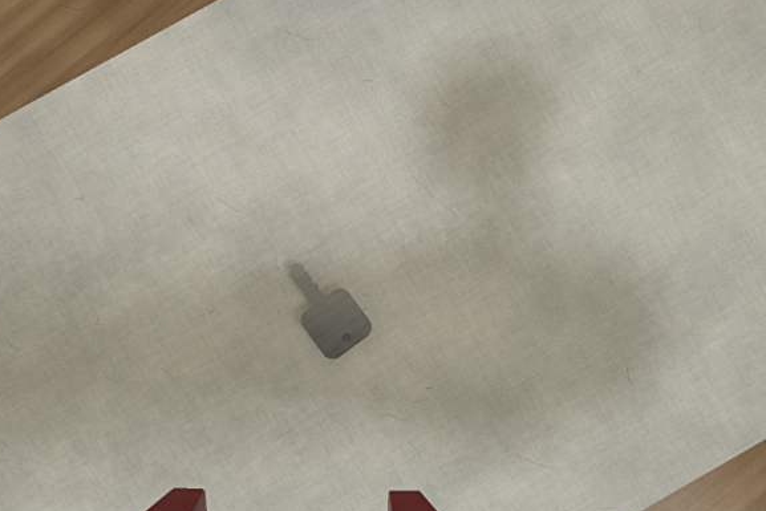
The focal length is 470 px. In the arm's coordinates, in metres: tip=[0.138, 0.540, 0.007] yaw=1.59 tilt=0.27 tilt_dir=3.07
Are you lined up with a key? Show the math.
Key: at (331, 316)
Where the gripper would land: (316, 398)
Error right in the image ≈ 0.006 m
Error up in the image ≈ 0.035 m
Image right, in the arm's axes = (cos(yaw), sin(yaw)) = (cos(1.59), sin(1.59)) = (-0.019, 1.000)
Image up, in the arm's axes = (-sin(yaw), cos(yaw)) = (-1.000, -0.019)
Move = error right × image right + error up × image up = 0.006 × (-0.019, 1.000) + 0.035 × (-1.000, -0.019) = (-0.035, 0.005) m
Target = tip + move = (0.138, 0.540) + (-0.035, 0.005) = (0.103, 0.545) m
Length of the move = √((-0.035)² + 0.005²) = 0.035 m
Lined up (within 0.02 m)? 0.035 ≥ 0.02, so no
